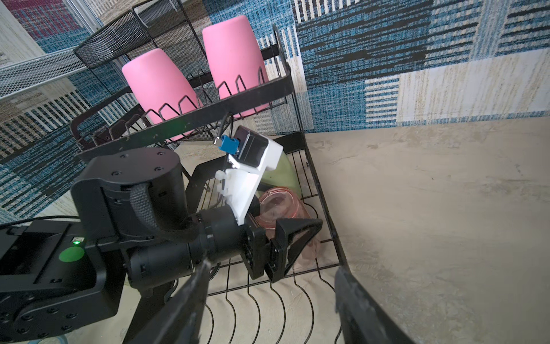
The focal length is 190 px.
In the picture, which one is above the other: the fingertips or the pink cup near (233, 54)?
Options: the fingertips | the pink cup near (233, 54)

the pink cup near (233, 54)

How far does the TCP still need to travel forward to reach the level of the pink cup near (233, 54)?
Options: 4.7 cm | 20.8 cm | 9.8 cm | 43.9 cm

20.8 cm

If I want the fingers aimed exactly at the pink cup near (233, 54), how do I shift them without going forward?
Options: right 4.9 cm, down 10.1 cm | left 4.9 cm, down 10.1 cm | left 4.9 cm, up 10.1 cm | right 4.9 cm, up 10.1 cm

left 4.9 cm, up 10.1 cm

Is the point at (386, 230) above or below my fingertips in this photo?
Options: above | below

above

